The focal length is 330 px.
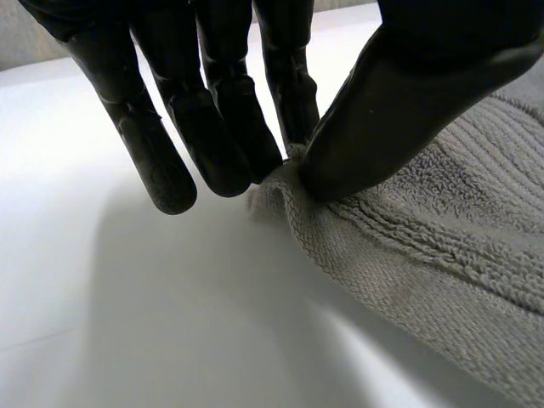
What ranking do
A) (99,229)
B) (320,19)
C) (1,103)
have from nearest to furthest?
(99,229), (1,103), (320,19)

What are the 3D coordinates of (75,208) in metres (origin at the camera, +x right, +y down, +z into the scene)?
(-0.102, 0.001, 0.171)

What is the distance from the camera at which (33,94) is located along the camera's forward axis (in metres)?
0.352

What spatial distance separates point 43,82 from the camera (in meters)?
0.392

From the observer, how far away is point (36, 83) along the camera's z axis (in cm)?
38.6

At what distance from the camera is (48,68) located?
0.467m

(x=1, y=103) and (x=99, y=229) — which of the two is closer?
(x=99, y=229)

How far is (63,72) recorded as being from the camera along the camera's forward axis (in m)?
0.428

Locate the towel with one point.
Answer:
(409, 246)

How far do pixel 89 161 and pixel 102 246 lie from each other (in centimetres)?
8.7

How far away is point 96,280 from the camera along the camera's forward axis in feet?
0.439

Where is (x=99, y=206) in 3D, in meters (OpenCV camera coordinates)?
(-0.088, 0.000, 0.169)

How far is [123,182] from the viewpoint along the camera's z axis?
185 mm

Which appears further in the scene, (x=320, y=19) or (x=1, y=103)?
(x=320, y=19)

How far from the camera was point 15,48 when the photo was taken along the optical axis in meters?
0.499

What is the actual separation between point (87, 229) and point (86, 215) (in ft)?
0.038

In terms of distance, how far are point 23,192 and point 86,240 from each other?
0.075 m

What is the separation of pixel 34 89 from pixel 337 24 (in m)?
0.396
